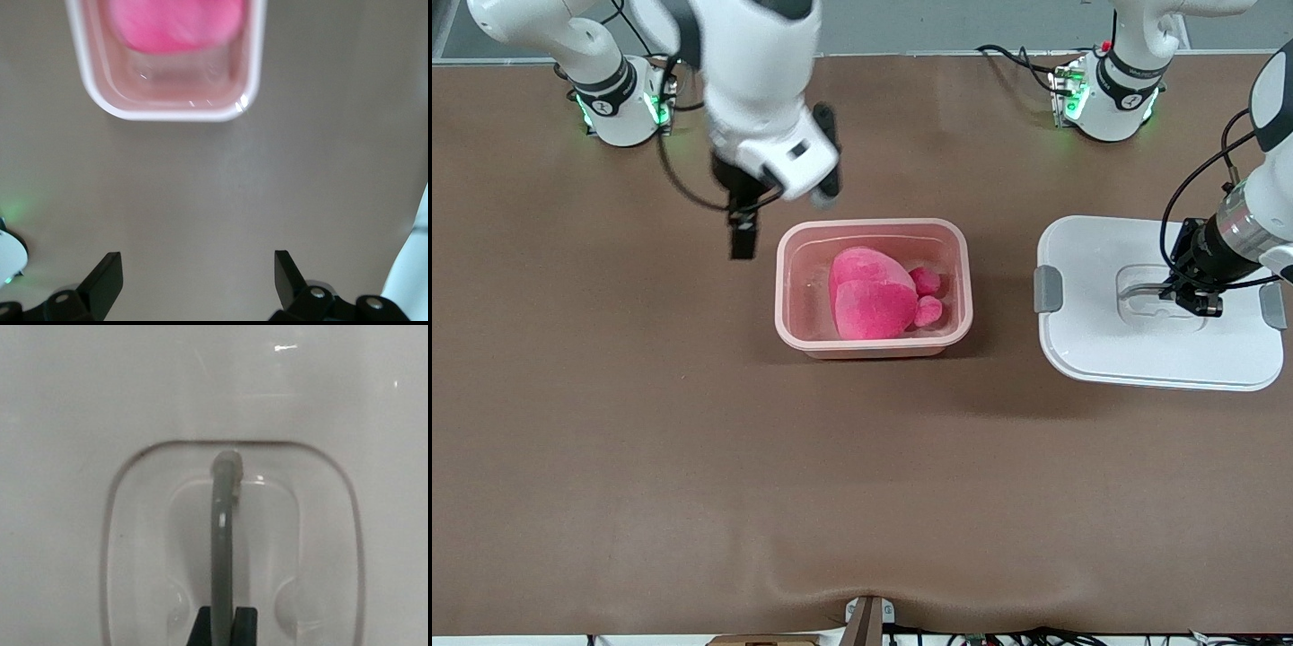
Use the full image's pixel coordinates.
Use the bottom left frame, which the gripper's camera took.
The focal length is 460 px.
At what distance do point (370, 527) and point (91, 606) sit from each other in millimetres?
106

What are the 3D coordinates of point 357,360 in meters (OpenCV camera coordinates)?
(0.048, -0.042, 0.149)

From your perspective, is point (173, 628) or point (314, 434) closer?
point (314, 434)

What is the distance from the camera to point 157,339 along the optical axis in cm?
15.7

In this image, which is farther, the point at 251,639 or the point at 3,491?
the point at 3,491

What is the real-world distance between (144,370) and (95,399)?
2.0cm

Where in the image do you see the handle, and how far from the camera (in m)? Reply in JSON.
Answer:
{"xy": [222, 530], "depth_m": 0.150}

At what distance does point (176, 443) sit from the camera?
16.4 cm

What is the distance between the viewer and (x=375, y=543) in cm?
15.8

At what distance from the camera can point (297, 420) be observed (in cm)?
15.5

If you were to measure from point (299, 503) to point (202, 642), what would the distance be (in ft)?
0.186

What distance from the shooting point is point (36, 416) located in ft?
0.543

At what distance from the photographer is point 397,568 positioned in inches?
6.23

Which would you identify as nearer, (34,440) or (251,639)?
(251,639)

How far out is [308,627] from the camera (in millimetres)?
167

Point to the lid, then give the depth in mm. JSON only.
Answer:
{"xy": [48, 422], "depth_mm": 166}

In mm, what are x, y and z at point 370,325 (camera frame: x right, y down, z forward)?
(51, -53, 147)

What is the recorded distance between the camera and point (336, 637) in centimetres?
16.6

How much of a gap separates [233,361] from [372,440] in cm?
5.4
